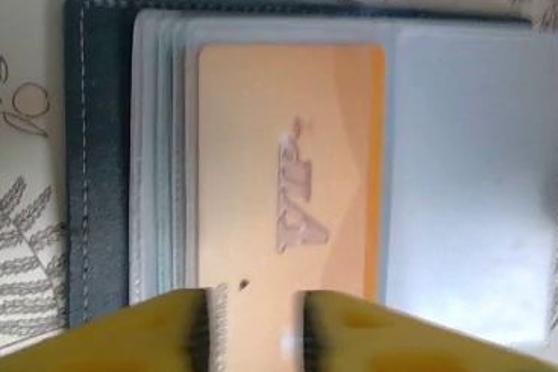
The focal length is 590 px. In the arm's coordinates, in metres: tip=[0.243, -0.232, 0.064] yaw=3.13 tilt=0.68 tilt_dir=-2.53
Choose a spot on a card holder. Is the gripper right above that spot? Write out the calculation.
Card holder: at (99, 15)
Going straight down, the gripper lands at: (136, 238)
Gap right in the image ~ -0.007 m
Gap up in the image ~ 0.050 m
Image right, in the arm's axes = (cos(yaw), sin(yaw)) = (cos(3.13), sin(3.13)) = (-1.000, 0.012)
Image up, in the arm's axes = (-sin(yaw), cos(yaw)) = (-0.012, -1.000)
Move = gap right * image right + gap up * image up = -0.007 * (-1.000, 0.012) + 0.050 * (-0.012, -1.000) = (0.006, -0.050) m
New position = tip + move = (0.243, -0.232) + (0.006, -0.050) = (0.249, -0.282) m
Length of the move = sqrt(0.006**2 + (-0.050)**2) = 0.050 m
Lined up (within 0.02 m)? 0.050 >= 0.02, so no
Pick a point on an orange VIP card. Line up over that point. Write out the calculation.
Orange VIP card: at (288, 114)
Going straight down, the gripper lands at: (136, 238)
Gap right in the image ~ 0.037 m
Gap up in the image ~ 0.026 m
Image right, in the arm's axes = (cos(yaw), sin(yaw)) = (cos(3.13), sin(3.13)) = (-1.000, 0.012)
Image up, in the arm's axes = (-sin(yaw), cos(yaw)) = (-0.012, -1.000)
Move = gap right * image right + gap up * image up = 0.037 * (-1.000, 0.012) + 0.026 * (-0.012, -1.000) = (-0.037, -0.026) m
New position = tip + move = (0.243, -0.232) + (-0.037, -0.026) = (0.206, -0.258) m
Length of the move = sqrt((-0.037)**2 + (-0.026)**2) = 0.045 m
Lined up before the move (within 0.02 m)? 0.045 >= 0.02, so no
